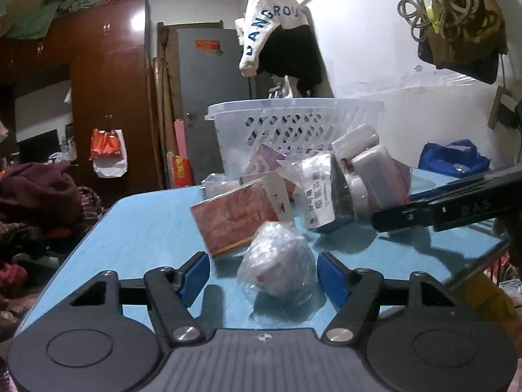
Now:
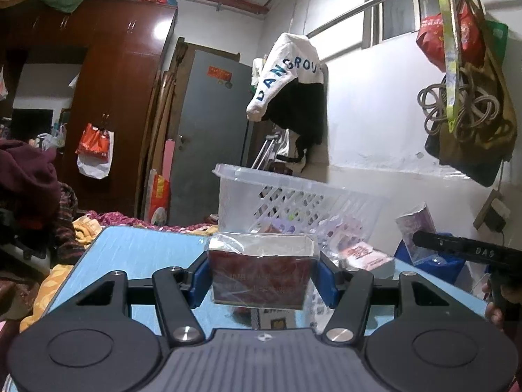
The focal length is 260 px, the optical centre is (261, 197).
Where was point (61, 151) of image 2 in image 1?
[75, 163]
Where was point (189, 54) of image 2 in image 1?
[172, 36]
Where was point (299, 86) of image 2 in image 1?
[285, 32]
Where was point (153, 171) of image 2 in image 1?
[169, 154]
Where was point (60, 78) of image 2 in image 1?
[53, 98]
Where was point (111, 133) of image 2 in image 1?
[118, 131]
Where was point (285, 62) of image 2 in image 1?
[264, 14]
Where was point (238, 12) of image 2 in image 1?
out of view
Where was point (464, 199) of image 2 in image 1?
[473, 103]
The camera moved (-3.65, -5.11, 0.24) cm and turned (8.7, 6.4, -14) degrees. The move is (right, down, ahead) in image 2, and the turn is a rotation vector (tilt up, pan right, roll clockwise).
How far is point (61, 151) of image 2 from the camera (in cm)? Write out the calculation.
Match in image 1: (75, 163)
Lens distortion: too large to triangulate
Depth by eye ~ 187.1 cm
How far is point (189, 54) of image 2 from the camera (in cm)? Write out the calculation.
Match in image 1: (172, 36)
Lens distortion: too large to triangulate
Depth by eye ~ 252.1 cm
